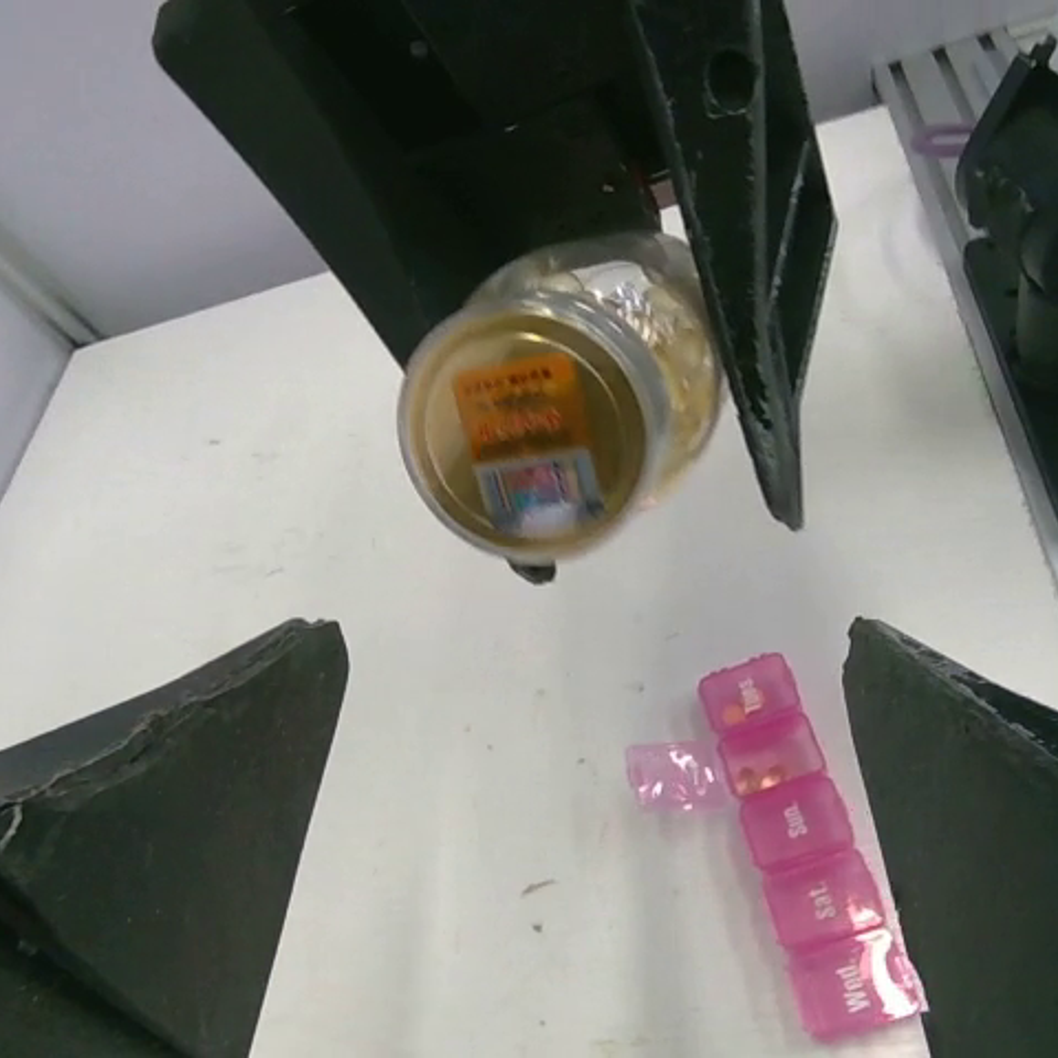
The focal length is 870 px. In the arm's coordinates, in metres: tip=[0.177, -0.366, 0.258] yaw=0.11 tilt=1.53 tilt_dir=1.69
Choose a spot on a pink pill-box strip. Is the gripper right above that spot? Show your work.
Pink pill-box strip: at (854, 979)
Spot straight below the gripper: (788, 926)
Error right in the image ≈ 0.020 m
Error up in the image ≈ -0.019 m
Image right, in the arm's axes = (cos(yaw), sin(yaw)) = (cos(0.11), sin(0.11)) = (0.994, 0.110)
Image up, in the arm's axes = (-sin(yaw), cos(yaw)) = (-0.110, 0.994)
Move = error right × image right + error up × image up = 0.020 × (0.994, 0.110) + (-0.019) × (-0.110, 0.994) = (0.022, -0.017) m
Goal = tip + move = (0.177, -0.366) + (0.022, -0.017) = (0.199, -0.383) m
Distance to move = √(0.022² + (-0.017)²) = 0.028 m
Lined up (within 0.02 m)? 0.028 ≥ 0.02, so no
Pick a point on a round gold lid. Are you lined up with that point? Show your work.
Round gold lid: at (530, 417)
Spot straight below the gripper: (788, 926)
Error right in the image ≈ 0.006 m (measured in the arm's xy plane; from this camera angle, the point appears left of the landing spot)
Error up in the image ≈ 0.013 m
Image right, in the arm's axes = (cos(yaw), sin(yaw)) = (cos(0.11), sin(0.11)) = (0.994, 0.110)
Image up, in the arm's axes = (-sin(yaw), cos(yaw)) = (-0.110, 0.994)
Move = error right × image right + error up × image up = 0.006 × (0.994, 0.110) + 0.013 × (-0.110, 0.994) = (0.005, 0.014) m
Goal = tip + move = (0.177, -0.366) + (0.005, 0.014) = (0.182, -0.352) m
Distance to move = √(0.005² + 0.014²) = 0.015 m
Lined up (within 0.02 m)? 0.015 < 0.02, so yes
